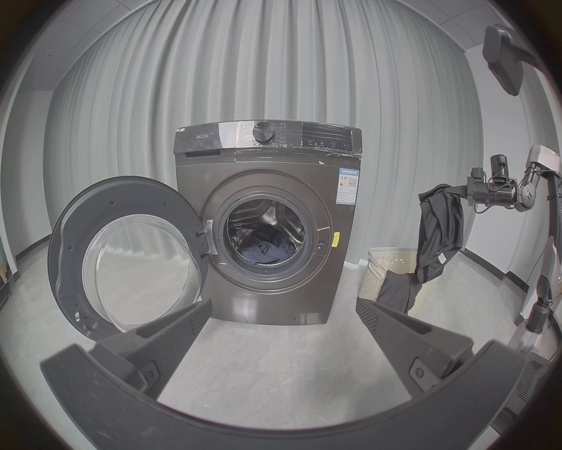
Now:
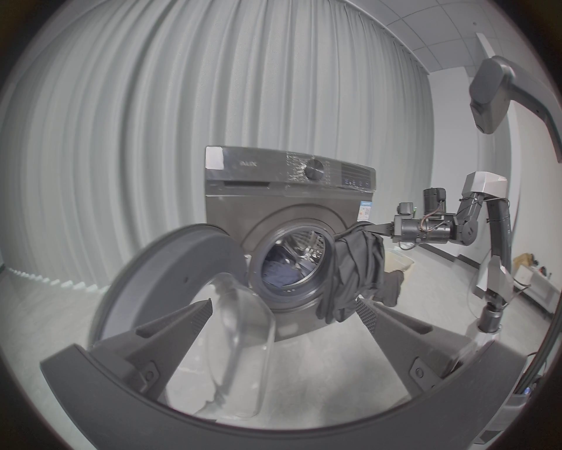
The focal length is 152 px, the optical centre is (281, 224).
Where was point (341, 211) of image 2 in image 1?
[309, 179]
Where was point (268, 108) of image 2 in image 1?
[272, 94]
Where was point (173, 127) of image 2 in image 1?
[189, 121]
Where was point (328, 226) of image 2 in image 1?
[294, 196]
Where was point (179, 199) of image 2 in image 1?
hidden
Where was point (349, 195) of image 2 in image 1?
[319, 160]
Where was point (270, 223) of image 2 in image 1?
[226, 189]
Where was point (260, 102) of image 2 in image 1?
[265, 89]
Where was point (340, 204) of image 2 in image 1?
[308, 170]
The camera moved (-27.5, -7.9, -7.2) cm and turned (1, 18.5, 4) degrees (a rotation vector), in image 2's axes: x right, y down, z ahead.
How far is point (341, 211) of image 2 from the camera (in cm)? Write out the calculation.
Match in image 1: (309, 179)
Lens distortion: small
Corrected for the turn = (309, 179) rotated by (-1, -18.5, -4) degrees = (256, 182)
Parallax in x = 256 - 341 = -85 px
Pixels from centre = 256 - 281 = -25 px
Depth = (focal length · move right - pixels from centre · move ahead) / parallax = (152 · (-27.5) - (-25) · (-7.2)) / (-85) = (-4180 - 180) / (-85) = -4360 / (-85) = 51.3 cm
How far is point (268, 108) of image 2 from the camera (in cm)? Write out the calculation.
Match in image 1: (272, 94)
Lens distortion: too large to triangulate
Depth ≈ 79.5 cm
